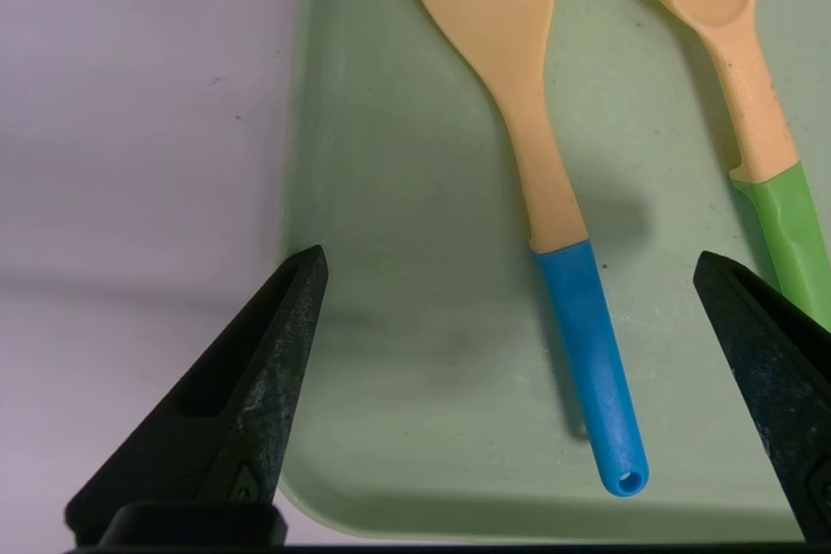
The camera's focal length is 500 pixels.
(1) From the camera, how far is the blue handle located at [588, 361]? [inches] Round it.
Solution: 5
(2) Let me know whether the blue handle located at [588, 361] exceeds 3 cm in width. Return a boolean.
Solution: false
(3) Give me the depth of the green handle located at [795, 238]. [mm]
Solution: 137
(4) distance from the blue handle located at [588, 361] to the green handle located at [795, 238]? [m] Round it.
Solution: 0.07
